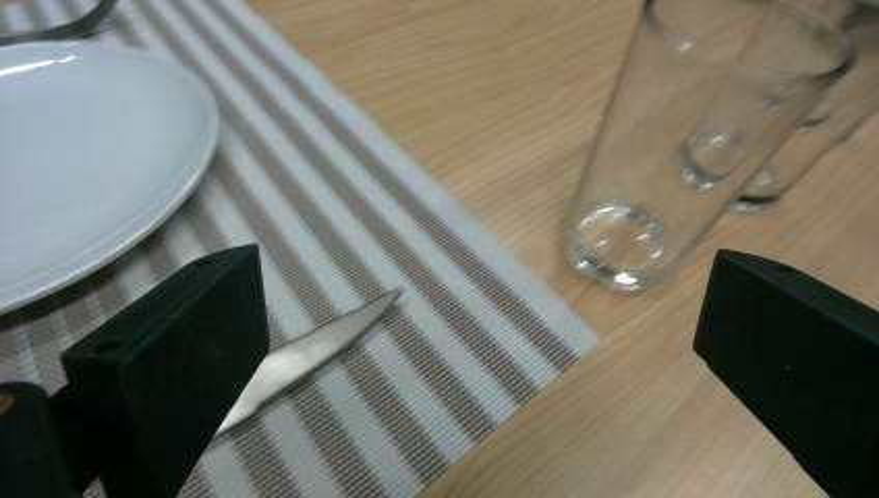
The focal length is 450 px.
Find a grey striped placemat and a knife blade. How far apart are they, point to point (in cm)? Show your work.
Grey striped placemat: pixel (312, 191), depth ≈ 23.5 cm
Knife blade: pixel (309, 351), depth ≈ 17.5 cm
Difference across the image ≈ 7.2 cm
Depth difference = 23.5 - 17.5 = 6.0 cm
Total distance = √(difference across the image² + depth difference²) = √(7.2² + 6.0²) = 9.4 cm
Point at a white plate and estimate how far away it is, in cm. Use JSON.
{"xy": [110, 117], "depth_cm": 25.3}
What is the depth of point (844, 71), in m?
0.127
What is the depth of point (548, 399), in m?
0.175
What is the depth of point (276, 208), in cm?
22.7
